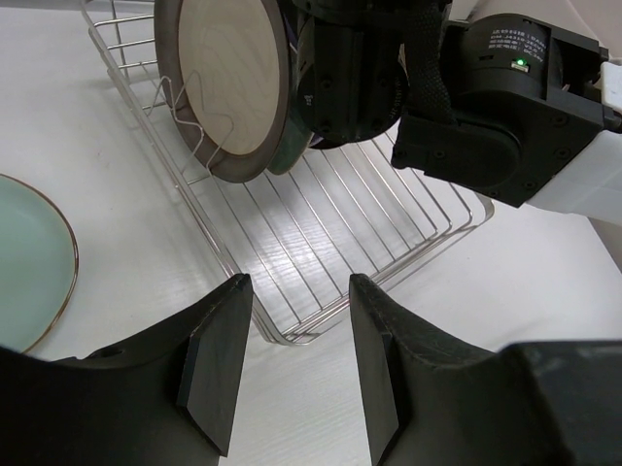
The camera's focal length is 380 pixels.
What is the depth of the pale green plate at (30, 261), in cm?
35.7
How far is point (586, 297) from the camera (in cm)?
59.9
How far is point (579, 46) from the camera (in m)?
0.174
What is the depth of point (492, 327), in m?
0.509
